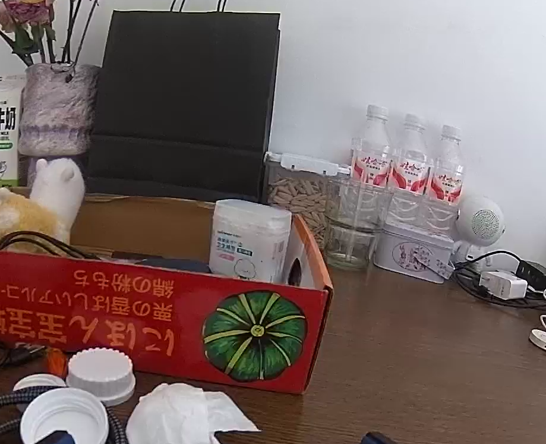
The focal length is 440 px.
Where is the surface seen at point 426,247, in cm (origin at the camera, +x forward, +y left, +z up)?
(58.0, -21.0, -2.7)

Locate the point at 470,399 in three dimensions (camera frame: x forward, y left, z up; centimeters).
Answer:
(28.6, -15.1, -12.2)

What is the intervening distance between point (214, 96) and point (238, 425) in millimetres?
484

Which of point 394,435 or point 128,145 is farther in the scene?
point 128,145

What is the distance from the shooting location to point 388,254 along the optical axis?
0.591m

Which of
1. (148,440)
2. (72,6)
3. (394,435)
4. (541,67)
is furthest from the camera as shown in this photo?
(541,67)

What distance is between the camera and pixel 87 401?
176 millimetres

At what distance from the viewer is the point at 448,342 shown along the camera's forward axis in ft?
1.262

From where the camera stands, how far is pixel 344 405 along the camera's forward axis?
255mm

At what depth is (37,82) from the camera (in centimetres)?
58.1

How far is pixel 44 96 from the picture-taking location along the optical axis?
23.03 inches

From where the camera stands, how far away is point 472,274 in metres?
0.644

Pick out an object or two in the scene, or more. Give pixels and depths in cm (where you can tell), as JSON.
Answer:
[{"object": "white tub", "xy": [249, 246], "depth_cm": 37.5}, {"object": "white lid", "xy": [65, 425]}, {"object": "red cardboard box", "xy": [100, 318], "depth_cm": 23.8}, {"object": "crumpled tissue", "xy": [201, 437], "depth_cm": 17.2}]

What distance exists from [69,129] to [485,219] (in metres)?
0.640

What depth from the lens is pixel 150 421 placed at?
0.175 meters

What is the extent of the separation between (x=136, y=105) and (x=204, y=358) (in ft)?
1.494

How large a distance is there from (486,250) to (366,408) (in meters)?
0.511

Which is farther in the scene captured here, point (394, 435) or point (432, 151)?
point (432, 151)
